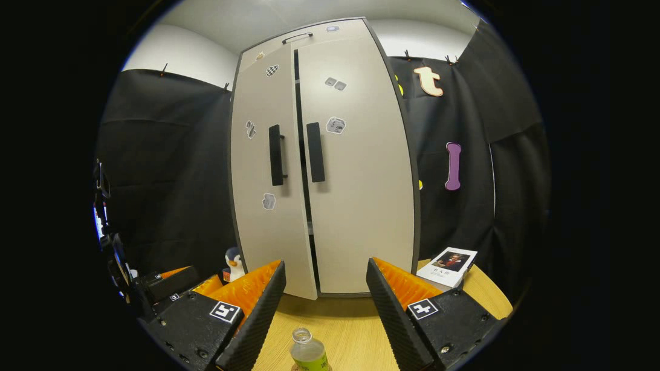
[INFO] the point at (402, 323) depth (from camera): 5.7 centimetres
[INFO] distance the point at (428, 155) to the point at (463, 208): 39.8 centimetres
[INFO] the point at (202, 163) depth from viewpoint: 66.7 centimetres
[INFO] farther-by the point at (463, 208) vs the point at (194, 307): 75.5 centimetres
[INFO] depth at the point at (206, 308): 5.2 centimetres
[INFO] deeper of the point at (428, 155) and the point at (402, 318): the point at (428, 155)
